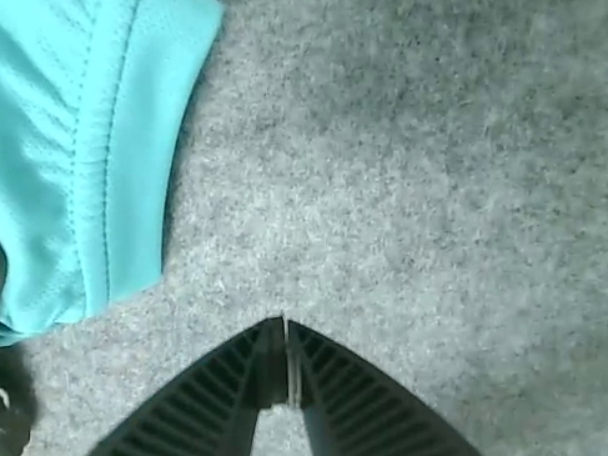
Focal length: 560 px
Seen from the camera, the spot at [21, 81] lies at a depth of 0.125m.
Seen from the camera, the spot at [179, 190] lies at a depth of 0.174m.
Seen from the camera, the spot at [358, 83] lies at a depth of 0.161m.
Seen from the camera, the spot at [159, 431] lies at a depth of 0.092m.
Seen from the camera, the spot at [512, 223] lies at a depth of 0.177m.
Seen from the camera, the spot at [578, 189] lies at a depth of 0.173m.
